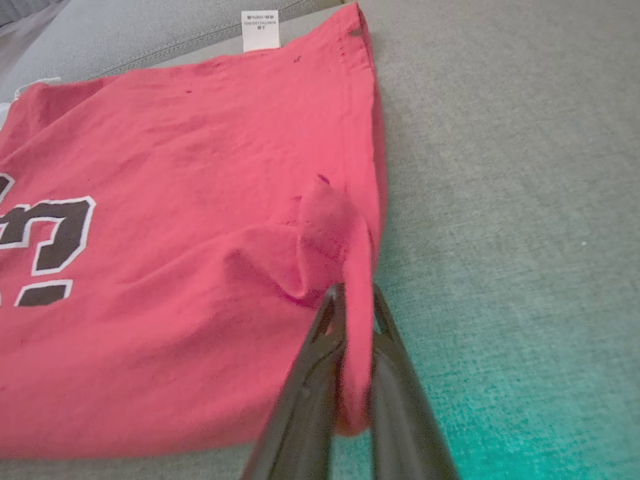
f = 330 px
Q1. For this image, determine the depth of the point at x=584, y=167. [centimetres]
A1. 12.1 centimeters

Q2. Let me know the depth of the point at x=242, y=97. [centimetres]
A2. 20.2 centimeters

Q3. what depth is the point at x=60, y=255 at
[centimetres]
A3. 15.4 centimeters

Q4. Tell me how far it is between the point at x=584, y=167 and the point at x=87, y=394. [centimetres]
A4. 19.4 centimeters

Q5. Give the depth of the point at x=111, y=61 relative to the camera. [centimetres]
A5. 47.1 centimeters

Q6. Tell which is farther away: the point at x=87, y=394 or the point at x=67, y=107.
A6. The point at x=67, y=107

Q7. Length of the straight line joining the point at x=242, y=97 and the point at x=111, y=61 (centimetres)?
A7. 38.8 centimeters

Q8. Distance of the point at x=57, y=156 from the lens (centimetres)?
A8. 20.3 centimeters

